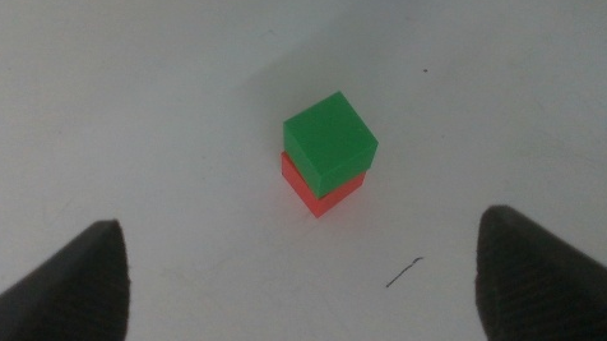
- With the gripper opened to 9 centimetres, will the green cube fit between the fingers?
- yes
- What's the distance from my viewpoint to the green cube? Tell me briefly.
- Maybe 39.7 centimetres.
